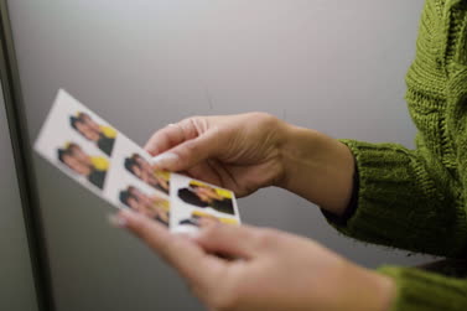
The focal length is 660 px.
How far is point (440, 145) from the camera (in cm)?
53.0
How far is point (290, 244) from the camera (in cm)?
34.1
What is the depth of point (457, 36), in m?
0.500
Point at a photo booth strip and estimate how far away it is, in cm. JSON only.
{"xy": [126, 169], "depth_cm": 43.2}
